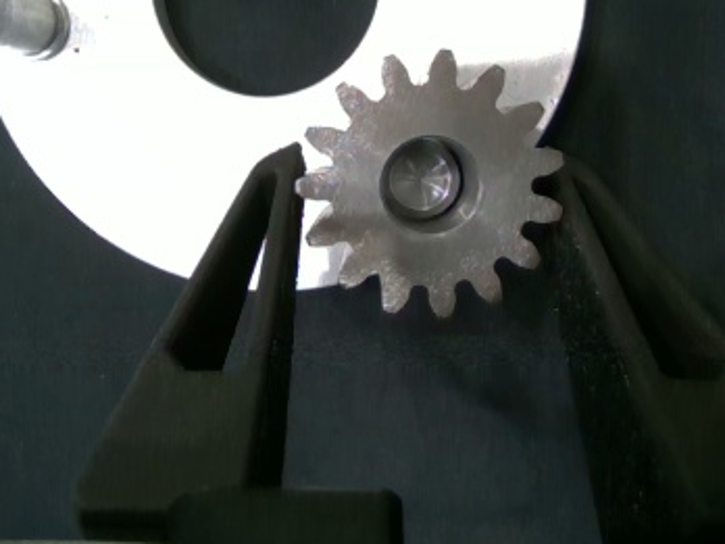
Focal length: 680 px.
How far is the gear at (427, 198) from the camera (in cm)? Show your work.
Physical size ≈ 3.5 cm
Endpoints: (424, 286), (433, 59)
Size in the image = sqrt((433 - 424)^2 + (286 - 59)^2) = 227 px
Depth = focal length * physical size / size in the image = 680 * 3.5 / 227 = 10.5 cm
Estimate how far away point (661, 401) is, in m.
0.074
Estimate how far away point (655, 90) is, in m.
0.149
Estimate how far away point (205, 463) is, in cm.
6.7
